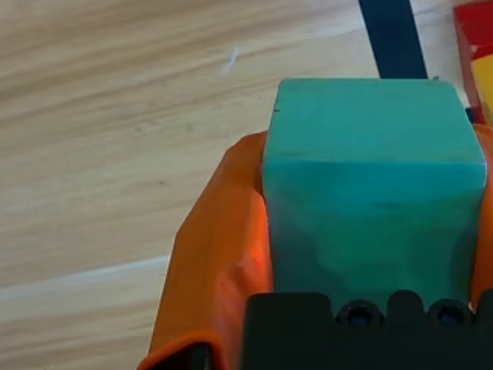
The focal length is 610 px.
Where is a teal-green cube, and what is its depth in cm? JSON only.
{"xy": [374, 163], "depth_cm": 11.1}
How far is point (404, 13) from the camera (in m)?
0.246
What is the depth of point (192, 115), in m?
0.273
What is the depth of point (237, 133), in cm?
27.8
